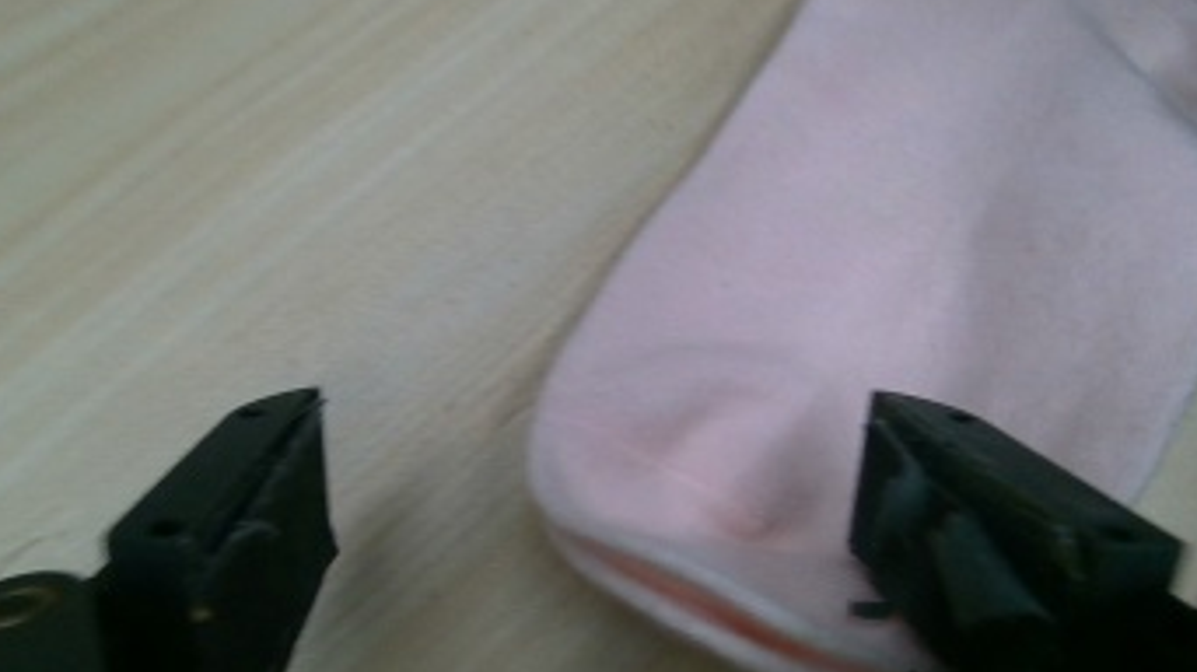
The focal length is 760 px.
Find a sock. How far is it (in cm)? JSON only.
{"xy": [953, 225], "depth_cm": 13.2}
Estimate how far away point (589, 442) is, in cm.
9.9
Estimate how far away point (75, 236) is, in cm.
13.0
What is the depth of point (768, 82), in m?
0.142
